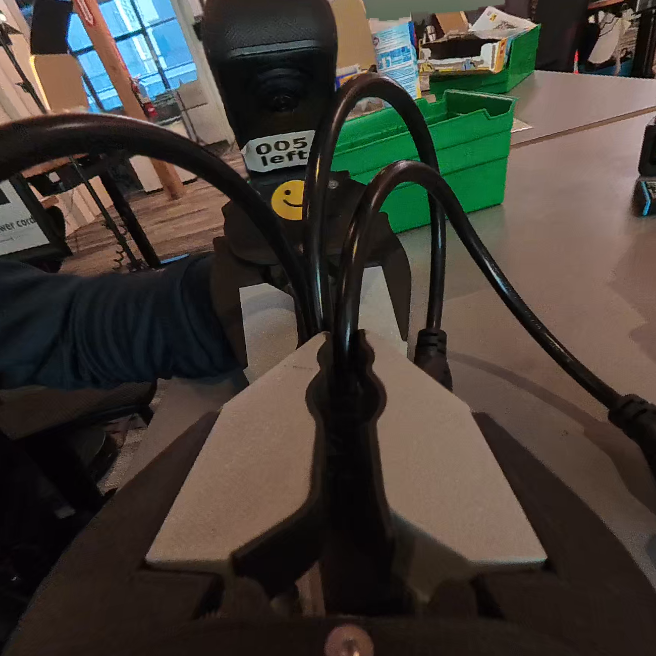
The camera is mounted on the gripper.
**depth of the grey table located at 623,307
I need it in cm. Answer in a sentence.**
The distance from the camera to the grey table located at 623,307 is 27.2 cm.

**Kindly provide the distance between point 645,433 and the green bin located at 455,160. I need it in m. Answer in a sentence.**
In the real scene, point 645,433 and the green bin located at 455,160 are separated by 0.357 m, point to point.

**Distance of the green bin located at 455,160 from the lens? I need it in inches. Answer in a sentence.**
Relative to the camera, the green bin located at 455,160 sits at a depth of 17.4 in.

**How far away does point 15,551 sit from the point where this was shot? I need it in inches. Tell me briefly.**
Point 15,551 has a depth from the camera of 12.0 in.

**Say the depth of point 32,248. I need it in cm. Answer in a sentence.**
From the viewpoint of this photo, point 32,248 is 69.3 cm away.

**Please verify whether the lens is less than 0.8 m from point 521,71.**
no

